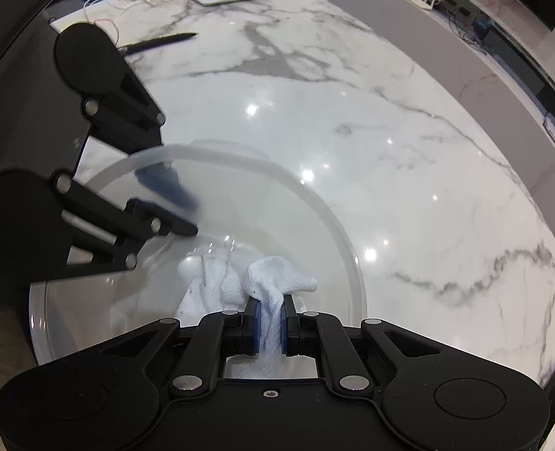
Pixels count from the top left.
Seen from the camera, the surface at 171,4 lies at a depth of 33.3 cm.
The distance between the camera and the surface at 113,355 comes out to 5.9 cm.
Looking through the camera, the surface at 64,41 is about 7.6 cm away.
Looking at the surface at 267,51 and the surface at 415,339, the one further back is the surface at 267,51.
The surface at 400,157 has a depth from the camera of 26.8 cm.
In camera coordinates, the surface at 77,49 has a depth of 8.3 cm.
